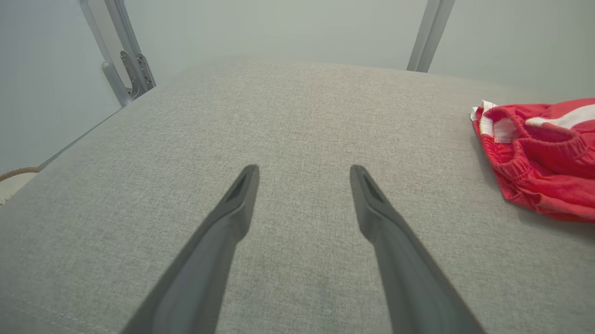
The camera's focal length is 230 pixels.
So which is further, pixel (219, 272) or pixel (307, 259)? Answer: pixel (307, 259)
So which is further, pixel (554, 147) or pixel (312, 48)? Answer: pixel (312, 48)
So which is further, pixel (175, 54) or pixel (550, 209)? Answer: pixel (175, 54)
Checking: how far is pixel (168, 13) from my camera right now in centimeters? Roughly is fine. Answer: around 73 centimeters
